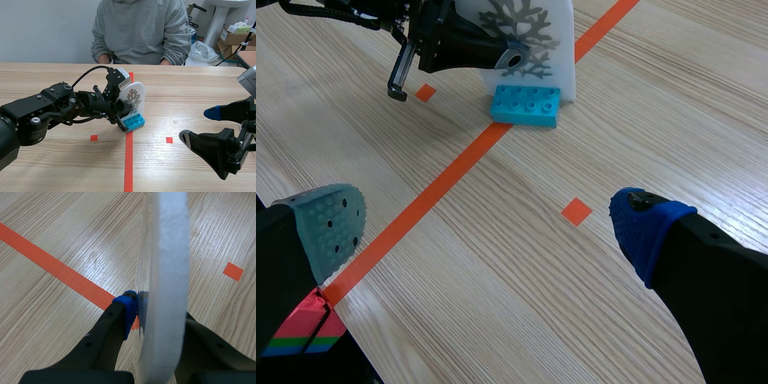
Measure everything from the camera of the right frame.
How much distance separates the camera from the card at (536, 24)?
24.1 cm
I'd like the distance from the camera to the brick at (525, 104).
30.6 cm
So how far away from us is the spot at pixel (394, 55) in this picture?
39.1 cm
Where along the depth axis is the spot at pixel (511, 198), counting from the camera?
29.4 cm
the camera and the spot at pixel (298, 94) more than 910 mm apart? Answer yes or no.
no
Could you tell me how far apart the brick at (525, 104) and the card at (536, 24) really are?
7.9 cm
